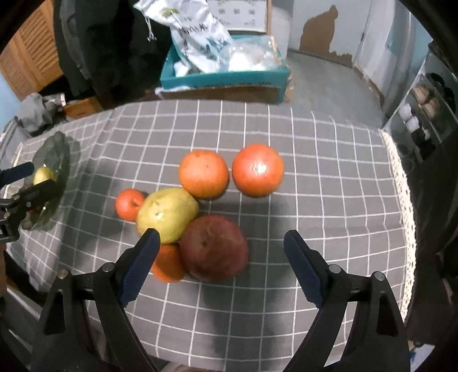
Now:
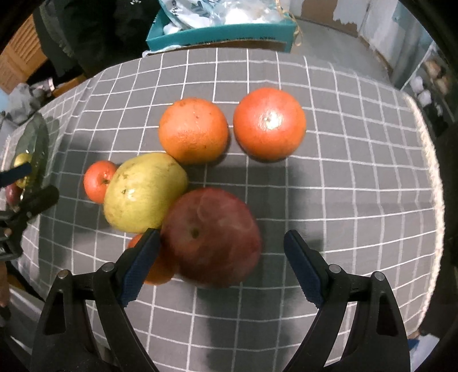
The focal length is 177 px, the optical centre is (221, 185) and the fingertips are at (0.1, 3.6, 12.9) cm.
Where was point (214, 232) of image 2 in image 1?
[218, 243]
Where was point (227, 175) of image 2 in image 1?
[225, 206]
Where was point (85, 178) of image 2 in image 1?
[118, 201]
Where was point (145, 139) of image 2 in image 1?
[164, 174]
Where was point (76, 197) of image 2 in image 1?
[101, 213]
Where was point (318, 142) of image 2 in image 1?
[295, 181]
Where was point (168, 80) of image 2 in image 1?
[182, 126]
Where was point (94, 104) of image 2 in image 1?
[117, 136]
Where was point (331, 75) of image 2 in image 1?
[312, 124]
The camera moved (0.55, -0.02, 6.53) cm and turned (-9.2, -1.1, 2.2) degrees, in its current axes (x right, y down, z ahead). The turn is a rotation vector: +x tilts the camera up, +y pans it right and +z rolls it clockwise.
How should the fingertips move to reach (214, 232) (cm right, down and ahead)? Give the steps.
In image 1: (218, 243)
Lens distortion: too large to triangulate
Depth by eye ~ 10.1 cm
Right of the camera = (x - centre x) * depth / focal length = (214 - 221) * 10.1 / 177 = -0.4 cm
Down from the camera = (y - centre y) * depth / focal length = (232 - 185) * 10.1 / 177 = 2.7 cm
Offset = (right, down, depth) - fingertips = (-0.4, 2.7, 10.1) - (0.1, 3.6, 12.9) = (-0.5, -0.9, -2.8) cm
Between the fingers? maybe
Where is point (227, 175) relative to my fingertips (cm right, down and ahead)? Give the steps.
In image 1: (225, 206)
Lens distortion: small
Corrected for the turn = (225, 206) rotated by (9.2, 1.1, -2.2) degrees = (229, 177)
Parallax in x = 229 - 227 = 2 px, too small to triangulate
Depth by eye ~ 17.2 cm
Right of the camera = (x - centre x) * depth / focal length = (227 - 221) * 17.2 / 177 = 0.6 cm
Down from the camera = (y - centre y) * depth / focal length = (175 - 185) * 17.2 / 177 = -1.0 cm
Offset = (right, down, depth) - fingertips = (0.6, -1.0, 17.2) - (0.1, 3.6, 12.9) = (0.5, -4.6, 4.3) cm
Between the fingers? no
